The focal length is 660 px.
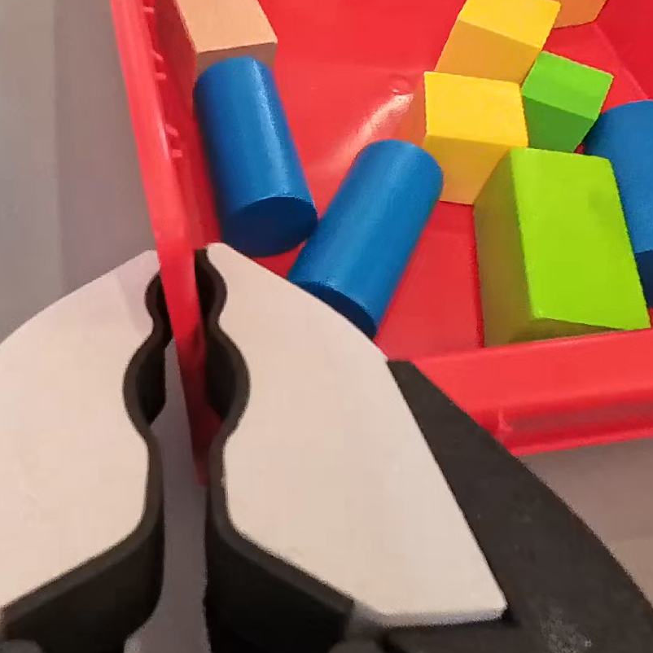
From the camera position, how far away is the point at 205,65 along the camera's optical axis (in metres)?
0.214

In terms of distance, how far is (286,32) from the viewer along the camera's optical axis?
26.4 centimetres

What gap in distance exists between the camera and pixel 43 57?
0.238 metres

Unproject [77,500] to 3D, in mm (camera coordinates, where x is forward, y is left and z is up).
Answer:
(71, 29, -20)

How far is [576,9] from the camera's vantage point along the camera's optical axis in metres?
0.284

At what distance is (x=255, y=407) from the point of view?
3.43 inches

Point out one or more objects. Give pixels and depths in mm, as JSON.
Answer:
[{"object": "plain wood block", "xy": [216, 6], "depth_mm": 222}]

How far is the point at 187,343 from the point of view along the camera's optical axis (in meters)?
0.115

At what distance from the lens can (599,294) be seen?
0.189 meters

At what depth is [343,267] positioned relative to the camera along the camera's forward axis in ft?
0.587
